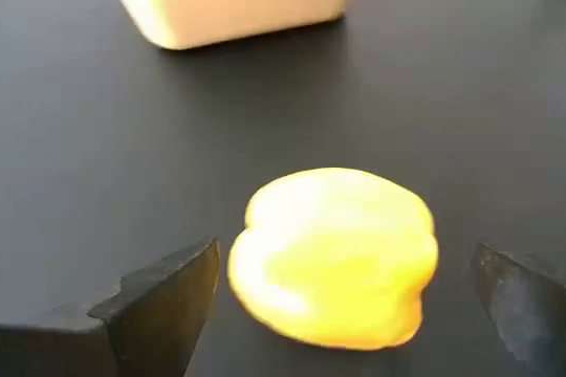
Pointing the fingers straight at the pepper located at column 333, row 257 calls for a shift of 0.4 cm to the left and 0.3 cm down.
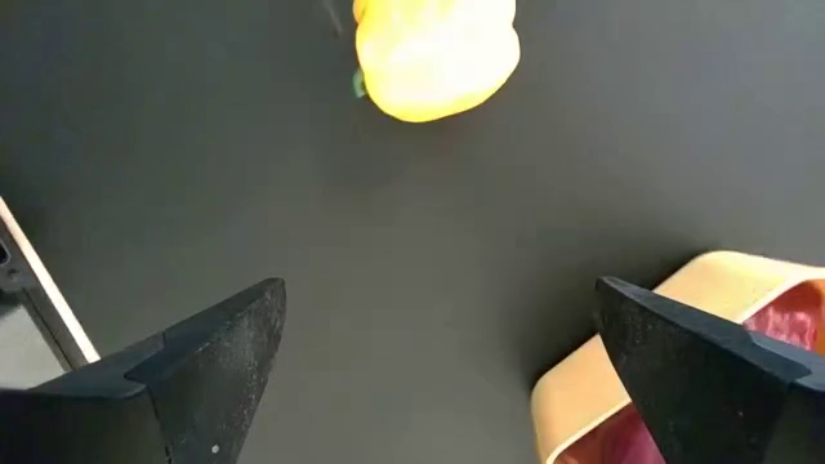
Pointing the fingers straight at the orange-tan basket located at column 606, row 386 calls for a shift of 10.7 cm to the right and 11.9 cm down.
